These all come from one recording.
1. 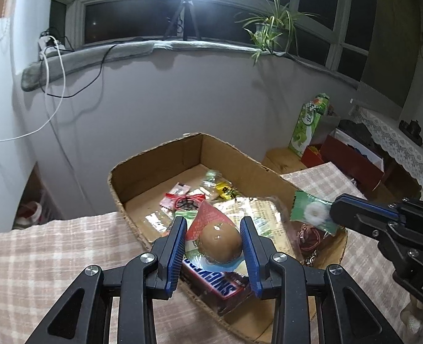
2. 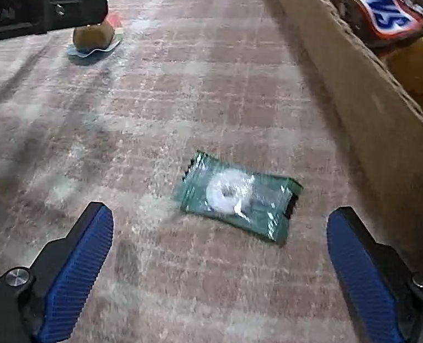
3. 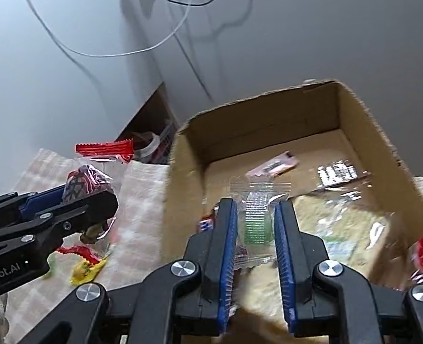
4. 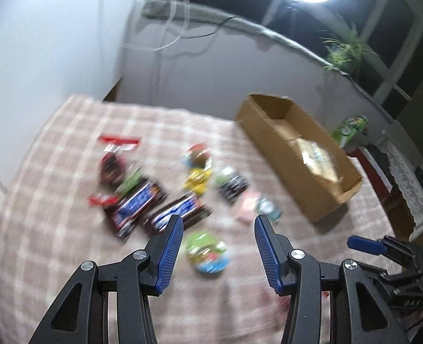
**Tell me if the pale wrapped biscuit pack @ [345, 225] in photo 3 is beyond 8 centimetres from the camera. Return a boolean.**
true

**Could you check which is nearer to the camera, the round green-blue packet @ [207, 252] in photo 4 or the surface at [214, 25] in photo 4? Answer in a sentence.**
The round green-blue packet @ [207, 252] in photo 4 is in front.

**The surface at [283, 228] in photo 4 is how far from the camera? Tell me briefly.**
Looks like 23.6 centimetres.

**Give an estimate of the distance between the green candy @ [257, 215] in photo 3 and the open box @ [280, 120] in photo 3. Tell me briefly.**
Roughly 19.4 centimetres.

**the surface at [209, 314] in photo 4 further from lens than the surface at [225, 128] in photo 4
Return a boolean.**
false

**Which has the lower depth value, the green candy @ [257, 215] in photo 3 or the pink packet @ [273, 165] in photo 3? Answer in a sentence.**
I'd say the green candy.

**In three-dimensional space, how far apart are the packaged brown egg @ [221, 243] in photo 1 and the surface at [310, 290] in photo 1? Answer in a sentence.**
My estimate is 5.6 centimetres.

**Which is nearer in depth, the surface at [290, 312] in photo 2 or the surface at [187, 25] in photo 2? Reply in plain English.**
The surface at [290, 312] in photo 2, by the look of it.

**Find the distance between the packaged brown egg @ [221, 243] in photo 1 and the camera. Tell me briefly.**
Around 10.2 centimetres.

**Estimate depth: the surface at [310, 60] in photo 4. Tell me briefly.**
57.4 centimetres or so.

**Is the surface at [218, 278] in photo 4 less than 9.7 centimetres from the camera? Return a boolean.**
false

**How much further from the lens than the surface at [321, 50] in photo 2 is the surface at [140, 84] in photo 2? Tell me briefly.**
About 5.4 centimetres.

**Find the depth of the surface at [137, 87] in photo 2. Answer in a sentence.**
I'd say 17.2 centimetres.

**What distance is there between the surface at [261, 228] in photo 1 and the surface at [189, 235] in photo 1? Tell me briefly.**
Approximately 10.6 centimetres.

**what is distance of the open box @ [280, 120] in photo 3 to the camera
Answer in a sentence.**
That's 30.3 centimetres.

